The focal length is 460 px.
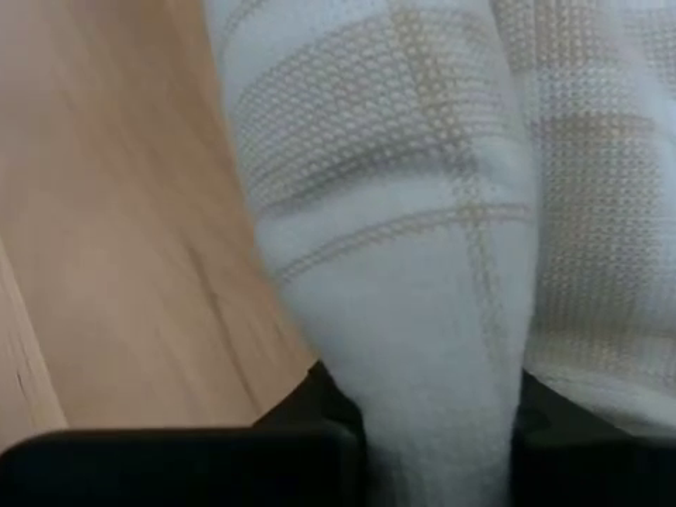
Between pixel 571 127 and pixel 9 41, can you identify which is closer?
pixel 571 127

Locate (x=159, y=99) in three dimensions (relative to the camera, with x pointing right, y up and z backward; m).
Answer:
(-0.047, 0.041, -0.124)

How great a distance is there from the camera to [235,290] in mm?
118

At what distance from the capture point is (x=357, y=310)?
6.8 cm

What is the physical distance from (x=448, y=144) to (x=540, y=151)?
0.04m

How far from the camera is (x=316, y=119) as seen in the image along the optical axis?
70mm

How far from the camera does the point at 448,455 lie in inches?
2.54

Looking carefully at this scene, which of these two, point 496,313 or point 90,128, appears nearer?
point 496,313

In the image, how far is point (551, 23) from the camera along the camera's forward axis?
9.0cm

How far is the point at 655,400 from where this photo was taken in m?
0.09

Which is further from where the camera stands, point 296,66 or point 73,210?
point 73,210

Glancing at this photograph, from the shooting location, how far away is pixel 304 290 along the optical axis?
0.07 m

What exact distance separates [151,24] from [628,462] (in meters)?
0.14

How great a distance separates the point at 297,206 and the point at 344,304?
18 millimetres

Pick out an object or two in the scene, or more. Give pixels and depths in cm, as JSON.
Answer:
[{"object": "towel", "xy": [437, 352], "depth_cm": 6.5}]

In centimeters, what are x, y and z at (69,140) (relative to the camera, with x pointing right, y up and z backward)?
(-7.6, 3.2, -13.4)

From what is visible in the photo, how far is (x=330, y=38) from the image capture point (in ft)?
0.22

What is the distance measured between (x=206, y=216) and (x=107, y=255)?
0.109 feet
